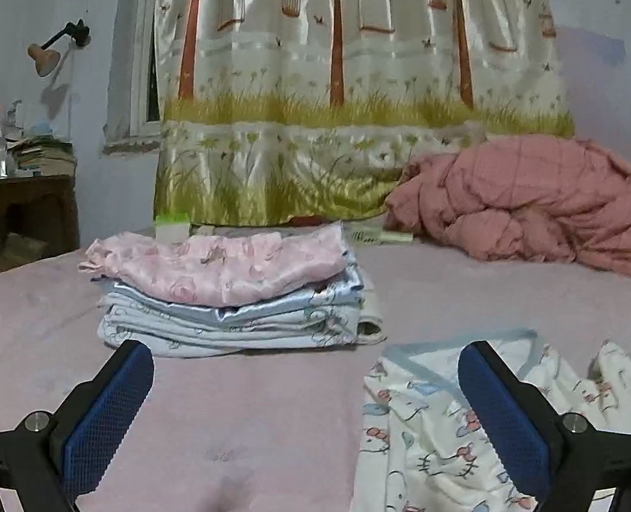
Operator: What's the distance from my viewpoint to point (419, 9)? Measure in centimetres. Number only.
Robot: 95.9
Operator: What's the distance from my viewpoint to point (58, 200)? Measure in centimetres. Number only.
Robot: 121.6
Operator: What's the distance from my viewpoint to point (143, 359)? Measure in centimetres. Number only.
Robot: 9.9
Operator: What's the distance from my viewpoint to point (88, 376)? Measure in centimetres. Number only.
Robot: 29.7
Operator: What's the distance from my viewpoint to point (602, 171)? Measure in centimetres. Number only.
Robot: 73.0
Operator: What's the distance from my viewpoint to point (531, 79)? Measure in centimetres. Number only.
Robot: 104.0
